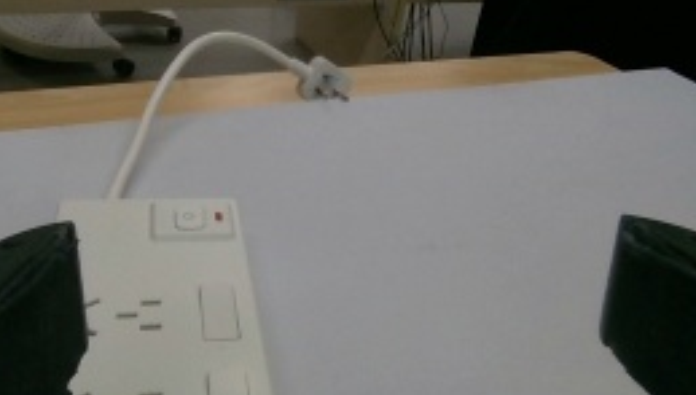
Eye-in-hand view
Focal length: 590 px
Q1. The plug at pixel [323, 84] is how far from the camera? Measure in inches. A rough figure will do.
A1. 18

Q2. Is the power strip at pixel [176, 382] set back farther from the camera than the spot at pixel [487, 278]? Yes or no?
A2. no

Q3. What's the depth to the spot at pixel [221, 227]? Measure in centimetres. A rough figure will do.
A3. 27

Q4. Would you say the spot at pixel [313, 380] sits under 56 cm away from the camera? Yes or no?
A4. yes

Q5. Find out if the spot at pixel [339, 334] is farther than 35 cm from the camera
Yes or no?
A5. no

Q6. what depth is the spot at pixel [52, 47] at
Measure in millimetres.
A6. 1677

